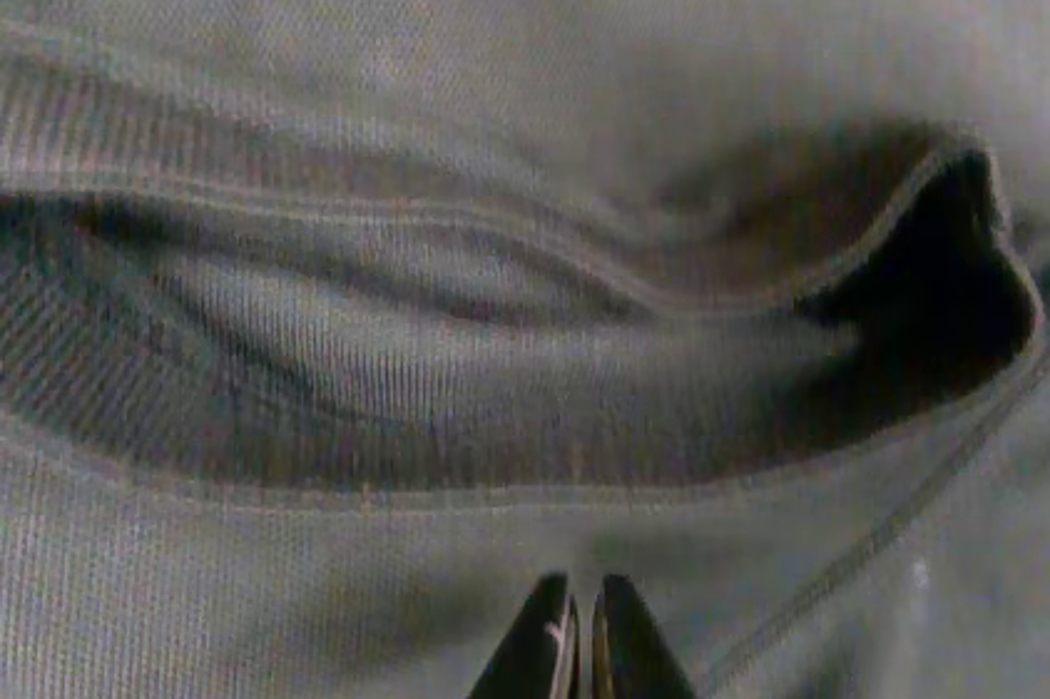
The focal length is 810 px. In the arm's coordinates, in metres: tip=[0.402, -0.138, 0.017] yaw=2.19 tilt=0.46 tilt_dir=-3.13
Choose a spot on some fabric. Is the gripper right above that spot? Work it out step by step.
Fabric: at (396, 272)
Spot straight below the gripper: (540, 541)
Error right in the image ≈ -0.020 m
Error up in the image ≈ 0.040 m
Image right, in the arm's axes = (cos(yaw), sin(yaw)) = (cos(2.19), sin(2.19)) = (-0.580, 0.814)
Image up, in the arm's axes = (-sin(yaw), cos(yaw)) = (-0.814, -0.580)
Move = error right × image right + error up × image up = -0.020 × (-0.580, 0.814) + 0.040 × (-0.814, -0.580) = (-0.021, -0.039) m
Target = tip + move = (0.402, -0.138) + (-0.021, -0.039) = (0.381, -0.177) m
Distance to move = √((-0.021)² + (-0.039)²) = 0.044 m
Lined up (within 0.02 m)? 0.044 ≥ 0.02, so no
